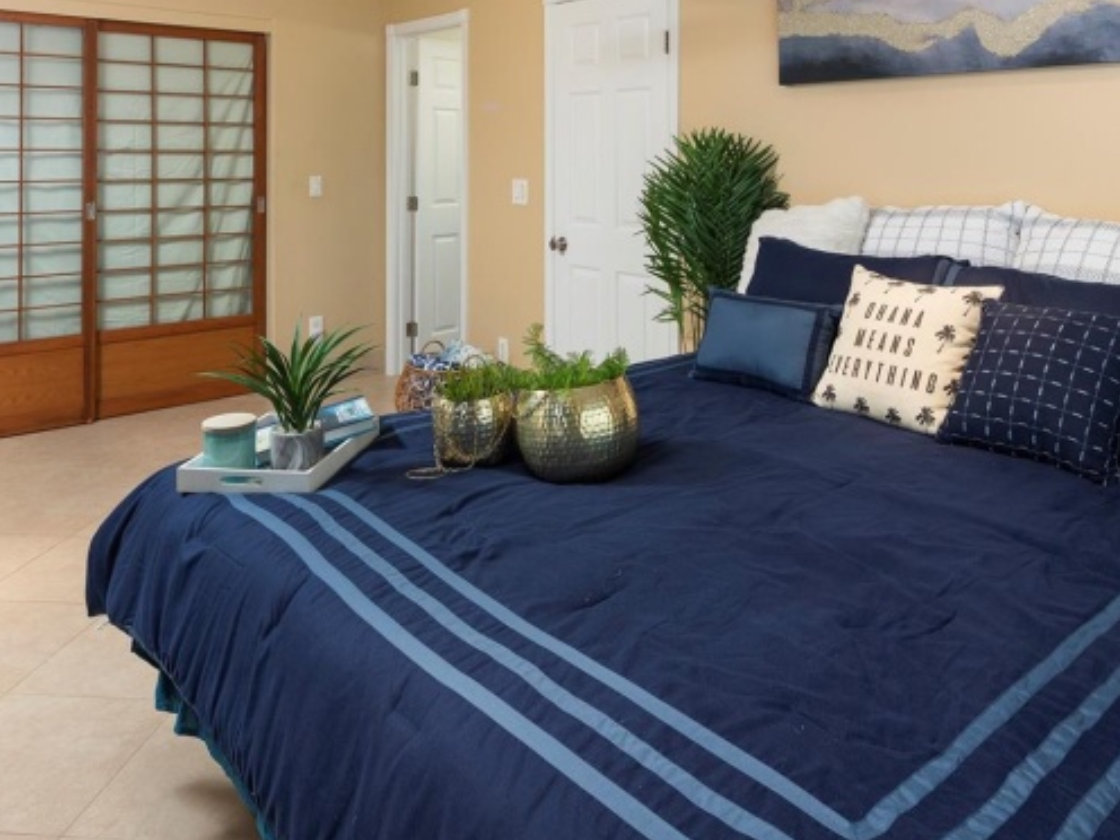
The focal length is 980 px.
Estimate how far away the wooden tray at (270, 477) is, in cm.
188.5
